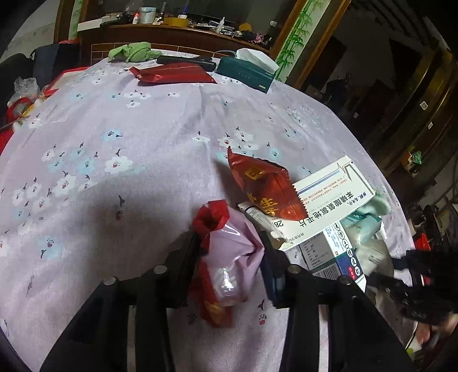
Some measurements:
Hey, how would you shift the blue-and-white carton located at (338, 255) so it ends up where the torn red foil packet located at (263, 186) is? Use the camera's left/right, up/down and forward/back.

6.7 centimeters to the left; 5.7 centimeters up; 0.4 centimeters forward

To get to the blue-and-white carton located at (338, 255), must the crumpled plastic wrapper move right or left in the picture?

right

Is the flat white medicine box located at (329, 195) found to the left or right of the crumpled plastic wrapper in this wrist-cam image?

right

